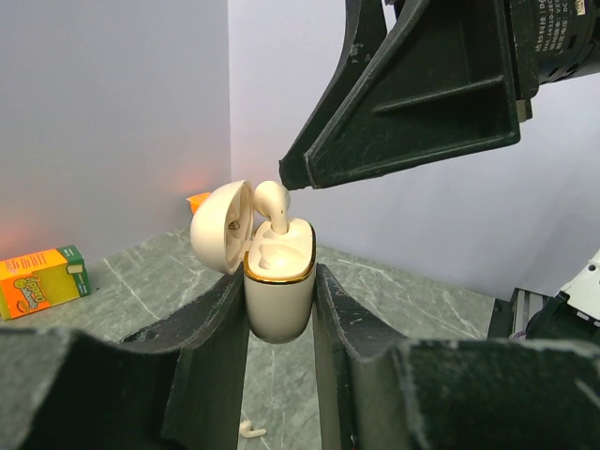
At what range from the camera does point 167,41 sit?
73.1 centimetres

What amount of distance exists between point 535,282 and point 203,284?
62.2cm

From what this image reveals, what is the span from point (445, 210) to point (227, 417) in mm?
705

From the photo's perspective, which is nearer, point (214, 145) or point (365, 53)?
point (365, 53)

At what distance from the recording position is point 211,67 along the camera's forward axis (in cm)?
83.8

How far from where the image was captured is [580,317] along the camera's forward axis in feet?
1.248

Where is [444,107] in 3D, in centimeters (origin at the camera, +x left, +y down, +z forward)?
(-5.7, -4.7, 14.2)

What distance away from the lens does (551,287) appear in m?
0.672

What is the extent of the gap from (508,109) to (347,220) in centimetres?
71.7

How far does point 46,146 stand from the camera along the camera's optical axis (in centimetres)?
60.9

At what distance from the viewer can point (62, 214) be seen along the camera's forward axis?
0.662 m

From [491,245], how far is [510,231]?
0.044 m

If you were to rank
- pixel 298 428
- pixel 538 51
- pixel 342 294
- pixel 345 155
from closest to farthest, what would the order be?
pixel 342 294
pixel 345 155
pixel 538 51
pixel 298 428

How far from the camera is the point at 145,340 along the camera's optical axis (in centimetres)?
7.2

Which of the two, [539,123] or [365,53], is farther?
[539,123]

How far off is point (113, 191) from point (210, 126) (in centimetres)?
28.1

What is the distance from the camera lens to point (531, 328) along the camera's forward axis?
0.412 meters

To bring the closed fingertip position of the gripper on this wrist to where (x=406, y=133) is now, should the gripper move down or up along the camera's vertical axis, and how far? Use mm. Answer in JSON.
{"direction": "up", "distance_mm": 54}

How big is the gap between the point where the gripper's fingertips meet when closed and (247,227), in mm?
25

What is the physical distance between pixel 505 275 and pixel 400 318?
10.05 inches

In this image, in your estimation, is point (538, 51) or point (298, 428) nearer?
point (538, 51)

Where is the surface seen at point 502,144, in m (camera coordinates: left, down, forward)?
(-0.077, -0.031, 0.137)

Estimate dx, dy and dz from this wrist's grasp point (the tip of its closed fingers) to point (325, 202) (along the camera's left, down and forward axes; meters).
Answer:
(-0.069, -0.075, 0.716)

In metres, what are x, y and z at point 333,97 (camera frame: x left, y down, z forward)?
(-0.017, -0.064, 0.181)

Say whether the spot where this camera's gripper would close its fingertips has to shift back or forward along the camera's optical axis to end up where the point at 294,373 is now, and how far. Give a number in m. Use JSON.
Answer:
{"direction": "forward", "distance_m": 0.347}

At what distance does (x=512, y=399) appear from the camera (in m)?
0.031

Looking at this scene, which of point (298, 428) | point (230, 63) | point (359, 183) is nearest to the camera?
point (298, 428)
